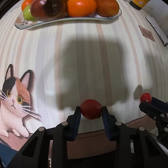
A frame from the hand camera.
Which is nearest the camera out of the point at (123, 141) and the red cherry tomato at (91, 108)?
the point at (123, 141)

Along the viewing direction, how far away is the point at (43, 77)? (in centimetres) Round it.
13 centimetres

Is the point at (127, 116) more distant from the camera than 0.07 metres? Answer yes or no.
yes

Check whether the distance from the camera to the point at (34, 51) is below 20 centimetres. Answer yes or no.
yes

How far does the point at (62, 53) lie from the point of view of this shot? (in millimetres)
135 millimetres

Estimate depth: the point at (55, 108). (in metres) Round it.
0.13 metres

